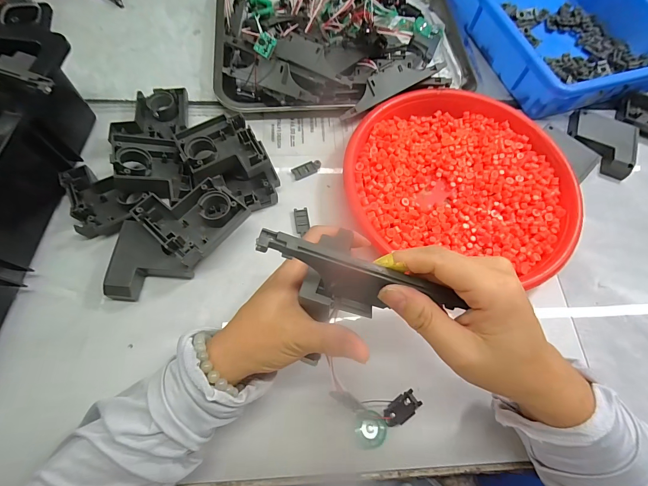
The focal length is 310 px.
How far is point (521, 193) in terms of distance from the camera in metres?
0.35

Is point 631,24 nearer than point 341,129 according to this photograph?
No

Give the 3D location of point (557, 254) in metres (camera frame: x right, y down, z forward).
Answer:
(0.238, 0.012, 0.316)

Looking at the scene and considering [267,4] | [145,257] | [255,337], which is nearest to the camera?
[255,337]

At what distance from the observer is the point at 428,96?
38.8cm

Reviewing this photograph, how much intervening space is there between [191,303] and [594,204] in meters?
0.47

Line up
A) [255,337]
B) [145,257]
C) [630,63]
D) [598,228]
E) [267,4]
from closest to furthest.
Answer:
[255,337] < [145,257] < [598,228] < [267,4] < [630,63]

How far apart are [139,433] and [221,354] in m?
0.07

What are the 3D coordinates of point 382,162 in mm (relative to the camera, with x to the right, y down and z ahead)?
(66, -90, 349)

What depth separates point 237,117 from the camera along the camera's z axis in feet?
1.12

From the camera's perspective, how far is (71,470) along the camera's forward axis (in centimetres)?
19.5

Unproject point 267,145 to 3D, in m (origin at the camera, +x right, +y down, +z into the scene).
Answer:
(-0.069, -0.119, 0.379)

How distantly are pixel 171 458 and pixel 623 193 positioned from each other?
0.54 m

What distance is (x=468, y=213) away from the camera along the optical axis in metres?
0.34

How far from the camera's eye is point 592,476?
0.21 metres

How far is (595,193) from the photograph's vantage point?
379 millimetres

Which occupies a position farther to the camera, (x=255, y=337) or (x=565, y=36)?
(x=565, y=36)

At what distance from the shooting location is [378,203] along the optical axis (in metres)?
0.33

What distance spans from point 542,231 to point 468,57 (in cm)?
27.2

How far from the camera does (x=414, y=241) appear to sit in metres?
0.32

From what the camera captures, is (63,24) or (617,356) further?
(63,24)

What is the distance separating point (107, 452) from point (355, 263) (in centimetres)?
19.6

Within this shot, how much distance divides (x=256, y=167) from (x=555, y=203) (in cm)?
33.2
